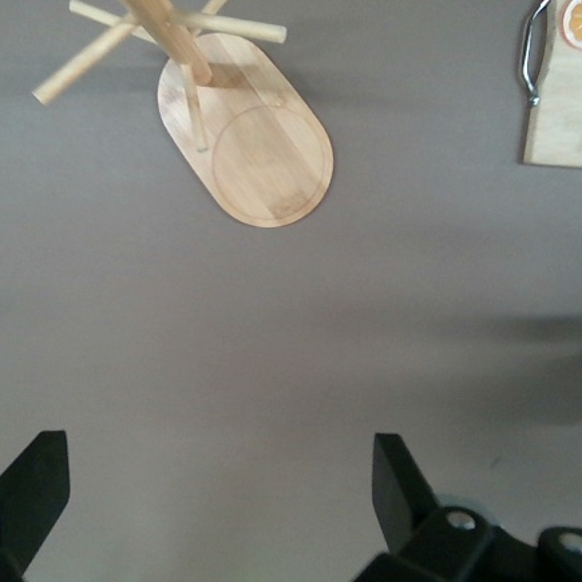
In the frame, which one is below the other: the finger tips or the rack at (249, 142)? In the frame, the finger tips are below the rack at (249, 142).
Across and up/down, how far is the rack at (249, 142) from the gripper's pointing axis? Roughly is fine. Move 0.01 m right and 0.16 m up.
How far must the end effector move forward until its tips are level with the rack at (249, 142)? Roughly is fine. Close to 0.41 m.
